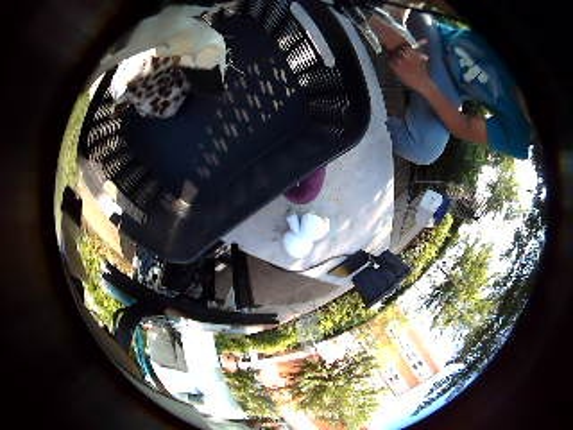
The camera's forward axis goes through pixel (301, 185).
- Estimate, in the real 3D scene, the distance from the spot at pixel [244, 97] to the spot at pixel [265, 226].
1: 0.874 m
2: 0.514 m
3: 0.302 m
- 3: 0.302 m
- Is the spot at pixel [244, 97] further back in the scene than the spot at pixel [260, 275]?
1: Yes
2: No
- 2: No
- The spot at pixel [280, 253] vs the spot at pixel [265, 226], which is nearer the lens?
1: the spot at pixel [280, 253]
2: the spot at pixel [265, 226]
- 2: the spot at pixel [265, 226]
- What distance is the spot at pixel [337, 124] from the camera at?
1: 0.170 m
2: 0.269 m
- 1: 0.170 m
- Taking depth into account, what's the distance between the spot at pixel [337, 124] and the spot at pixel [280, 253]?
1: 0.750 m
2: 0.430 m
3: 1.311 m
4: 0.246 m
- 2: 0.430 m
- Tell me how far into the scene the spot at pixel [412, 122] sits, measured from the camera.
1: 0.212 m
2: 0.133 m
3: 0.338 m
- 3: 0.338 m
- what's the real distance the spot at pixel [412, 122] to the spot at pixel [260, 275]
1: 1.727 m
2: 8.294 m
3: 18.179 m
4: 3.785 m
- 1: 1.727 m
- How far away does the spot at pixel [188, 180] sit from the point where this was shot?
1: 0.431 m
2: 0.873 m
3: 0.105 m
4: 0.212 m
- 4: 0.212 m
